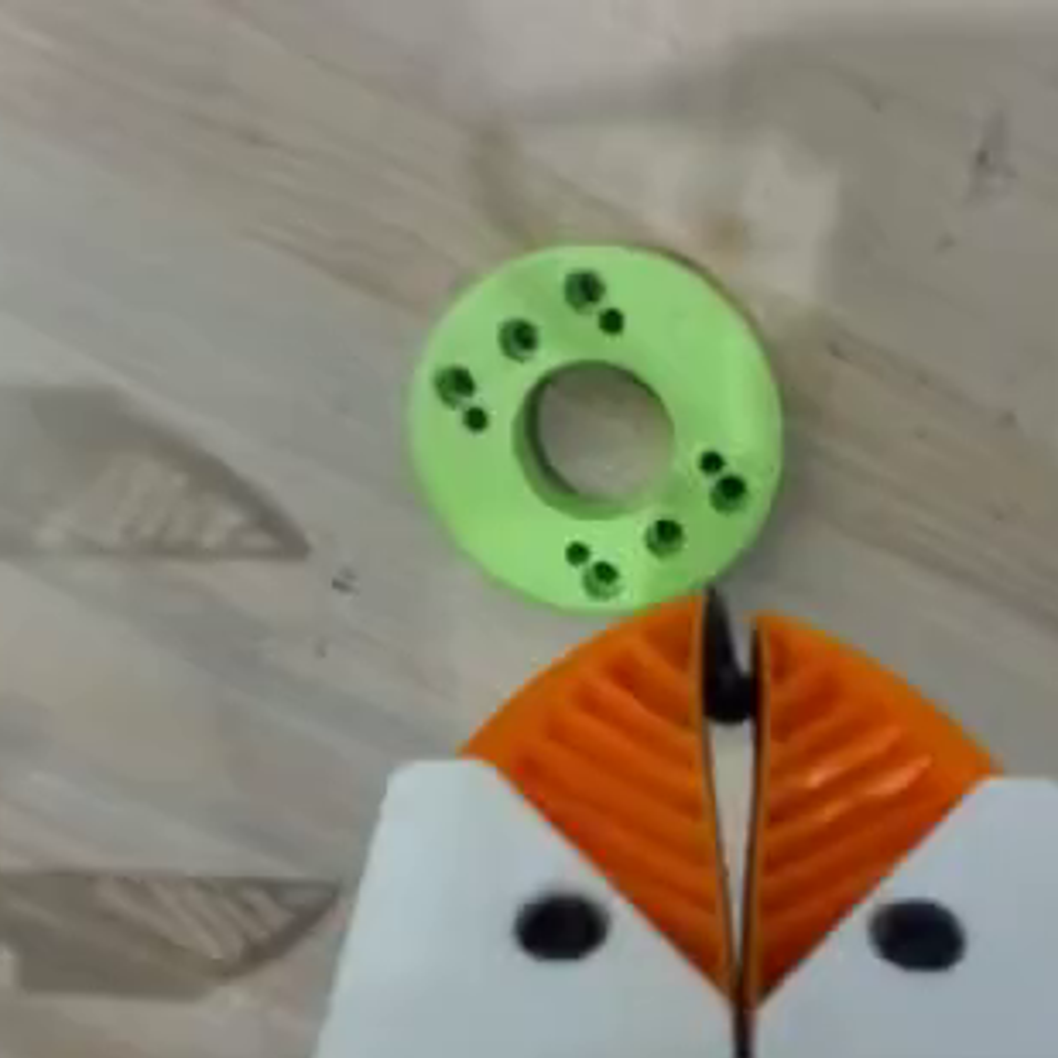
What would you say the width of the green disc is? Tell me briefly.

0.086 m or so.

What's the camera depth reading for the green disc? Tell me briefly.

Its depth is about 0.287 m.

